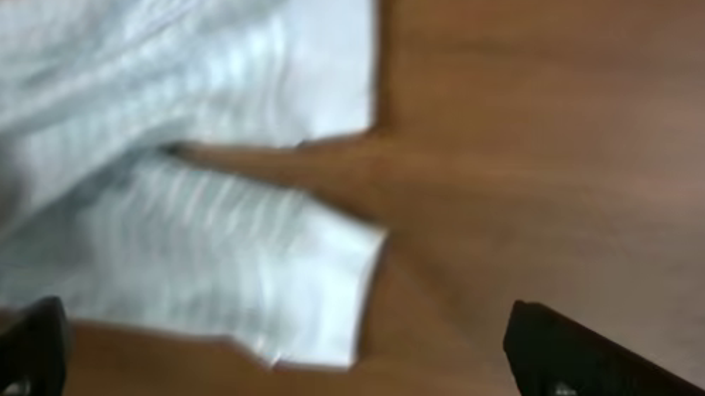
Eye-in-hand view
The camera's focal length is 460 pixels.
(1) How far apart are the fingertips and the garment seen at <30, 92>?
Solution: 0.18 meters
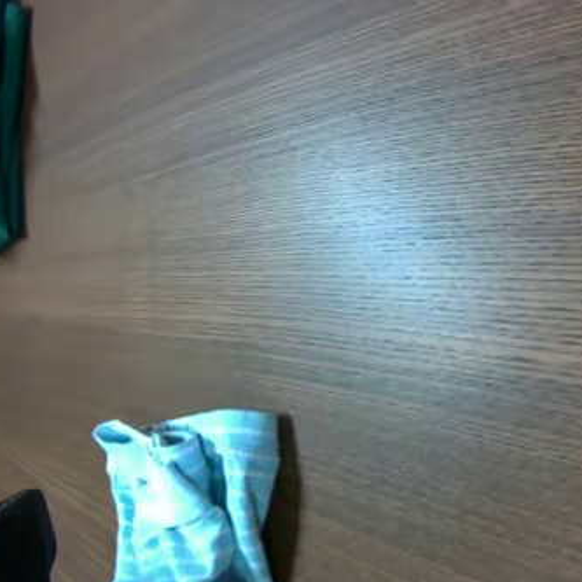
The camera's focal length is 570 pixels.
(2) How far apart are the fingertips and the garment seen at <193, 469>?
Solution: 0.22 meters
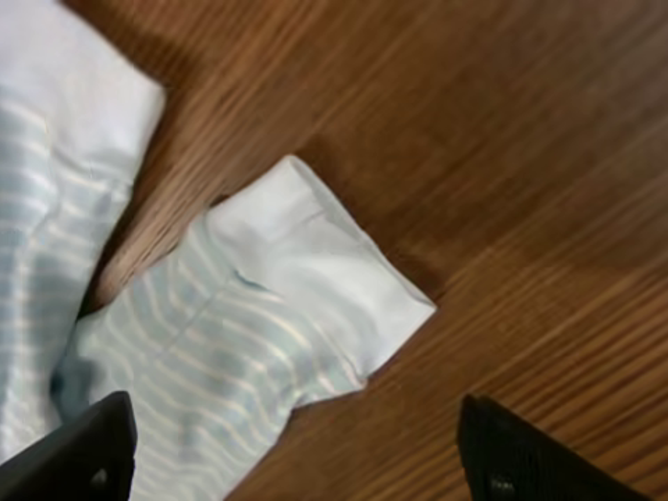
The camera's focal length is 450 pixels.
(3) How far apart are the fingertips and the garment seen at <258, 324>?
Solution: 0.07 meters
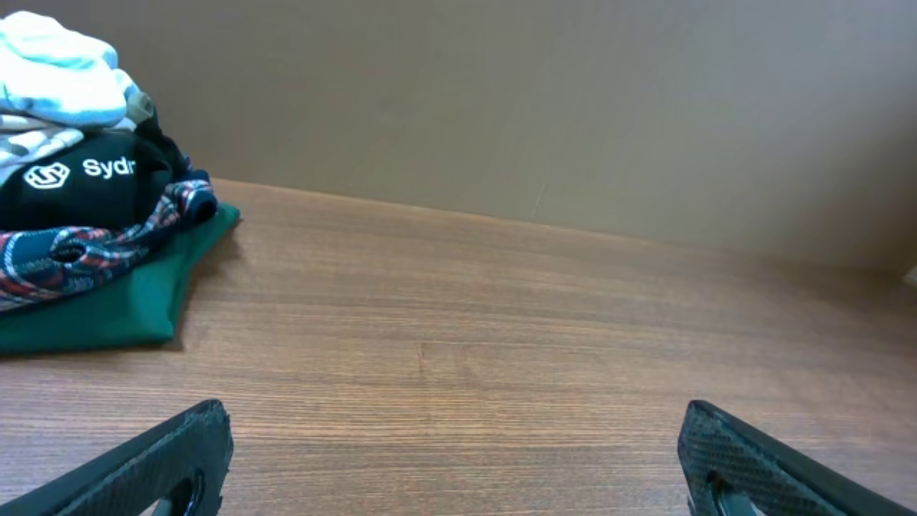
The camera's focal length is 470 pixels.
(4) How far apart are the fingertips and the garment seen at <122, 316>?
Solution: 0.31 meters
